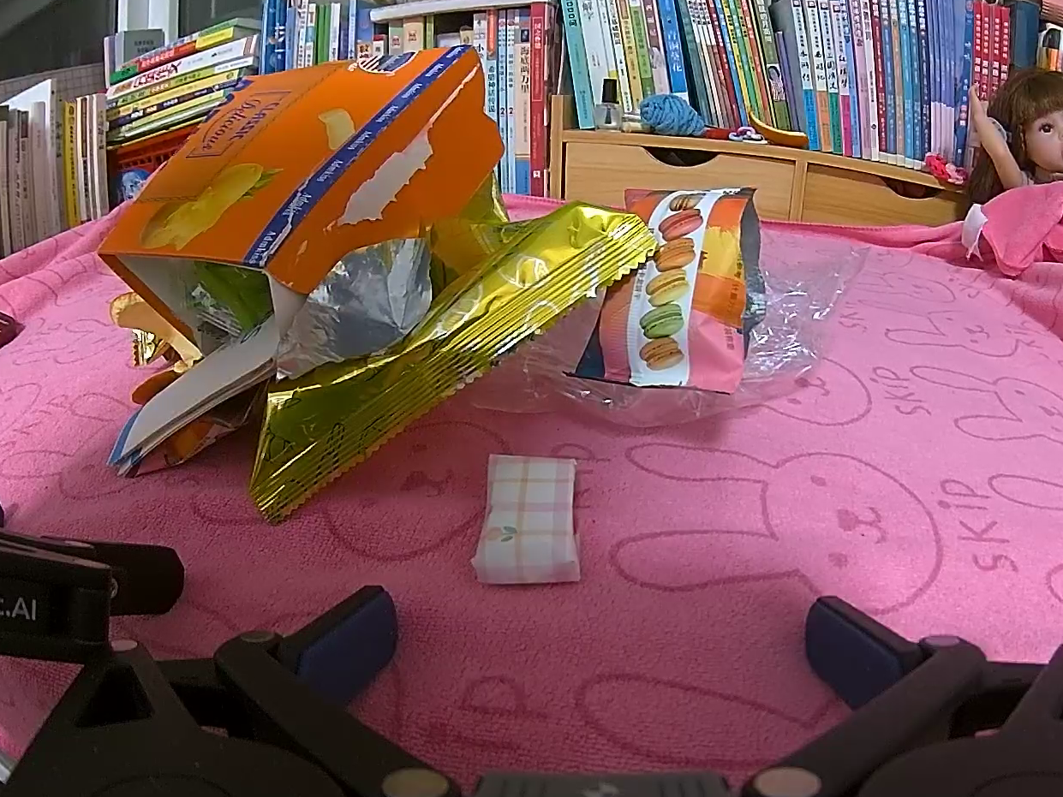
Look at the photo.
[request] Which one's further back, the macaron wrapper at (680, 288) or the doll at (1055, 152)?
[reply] The doll
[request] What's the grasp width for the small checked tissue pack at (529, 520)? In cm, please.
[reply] 2.4 cm
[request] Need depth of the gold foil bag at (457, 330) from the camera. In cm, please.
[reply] 17.0 cm
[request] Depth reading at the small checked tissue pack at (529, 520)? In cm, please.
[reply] 16.6 cm
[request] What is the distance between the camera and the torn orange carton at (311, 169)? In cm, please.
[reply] 16.4 cm
